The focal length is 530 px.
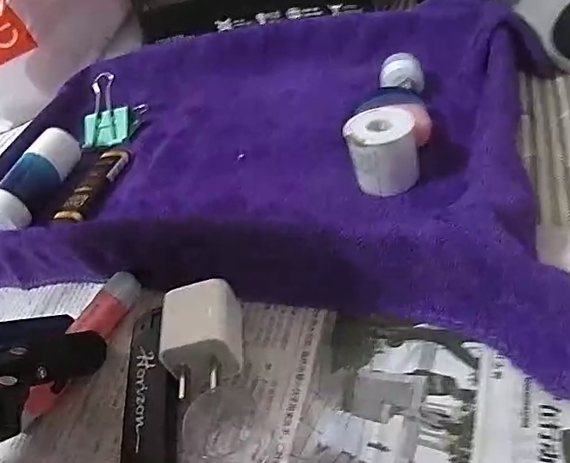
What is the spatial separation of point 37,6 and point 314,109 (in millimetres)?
276

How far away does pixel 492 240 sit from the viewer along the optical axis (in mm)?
156

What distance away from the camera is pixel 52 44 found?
0.426 meters

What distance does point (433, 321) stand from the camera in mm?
183

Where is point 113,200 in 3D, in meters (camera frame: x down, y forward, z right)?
(-0.023, 0.306, -0.102)

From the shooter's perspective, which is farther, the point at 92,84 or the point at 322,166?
the point at 92,84

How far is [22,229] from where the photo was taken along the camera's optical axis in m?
0.255

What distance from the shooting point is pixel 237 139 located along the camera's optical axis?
1.024 ft

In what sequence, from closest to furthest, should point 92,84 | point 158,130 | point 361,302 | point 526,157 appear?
point 361,302 → point 526,157 → point 158,130 → point 92,84

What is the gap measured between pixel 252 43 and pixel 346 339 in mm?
251

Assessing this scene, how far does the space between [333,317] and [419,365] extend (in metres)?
0.040

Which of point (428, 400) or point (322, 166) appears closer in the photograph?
point (428, 400)

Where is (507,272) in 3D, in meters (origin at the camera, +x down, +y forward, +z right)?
(0.010, 0.152, 0.068)

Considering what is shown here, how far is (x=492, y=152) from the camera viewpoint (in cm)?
19.4

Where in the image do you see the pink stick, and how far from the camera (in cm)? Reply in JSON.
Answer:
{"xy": [104, 310], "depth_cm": 22.8}

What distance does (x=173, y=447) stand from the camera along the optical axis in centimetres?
17.5

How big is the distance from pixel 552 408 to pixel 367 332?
7.3 centimetres

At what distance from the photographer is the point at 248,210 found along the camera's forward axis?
25.8 centimetres
